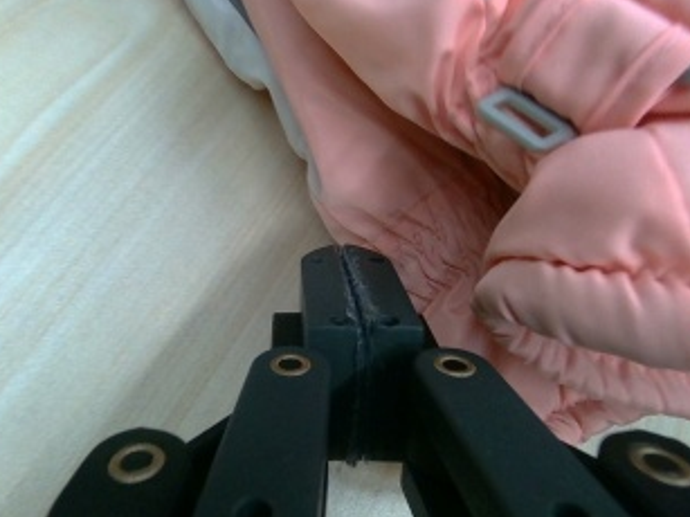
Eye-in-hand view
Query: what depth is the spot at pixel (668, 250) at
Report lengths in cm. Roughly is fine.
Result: Somewhere near 7cm.
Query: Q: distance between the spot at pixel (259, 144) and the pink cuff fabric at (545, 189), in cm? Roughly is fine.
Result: Somewhere around 9cm.
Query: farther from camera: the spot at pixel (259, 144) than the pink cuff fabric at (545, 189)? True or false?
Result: true
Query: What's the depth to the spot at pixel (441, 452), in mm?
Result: Estimated at 65mm.
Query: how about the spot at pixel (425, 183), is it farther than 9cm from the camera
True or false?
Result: true
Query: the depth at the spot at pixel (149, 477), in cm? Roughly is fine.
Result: It's 5cm away.
